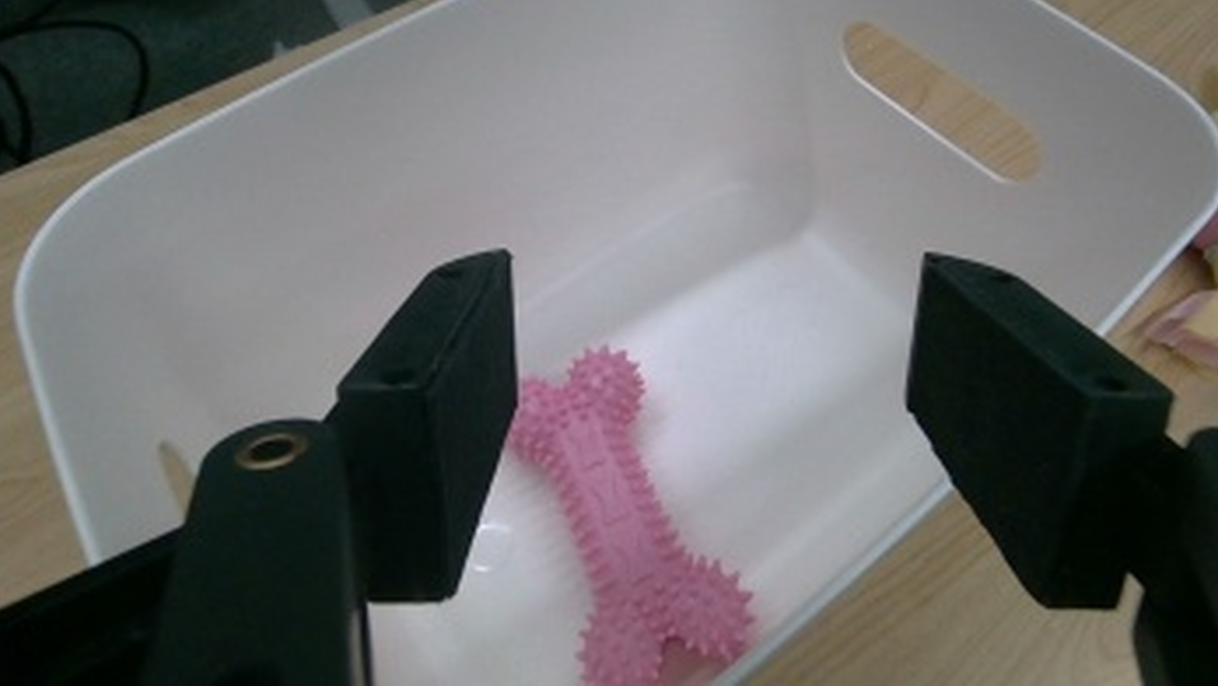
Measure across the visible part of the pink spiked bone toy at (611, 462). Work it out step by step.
Real size ≈ 10.2 cm
Endpoints: (579, 357), (668, 644)
Size in the image = √((668 - 579)² + (644 - 357)²) = 300 px
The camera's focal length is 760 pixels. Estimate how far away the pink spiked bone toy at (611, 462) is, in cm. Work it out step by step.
Distance from the camera = focal length × real size / size in the image = 760 × 10.2 / 300 = 25.8 cm
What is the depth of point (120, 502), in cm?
15.3
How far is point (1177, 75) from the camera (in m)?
0.407
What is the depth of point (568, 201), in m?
0.314
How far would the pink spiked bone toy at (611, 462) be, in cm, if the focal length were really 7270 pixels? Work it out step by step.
Distance from the camera = focal length × real size / size in the image = 7270 × 10.2 / 300 = 247.2 cm
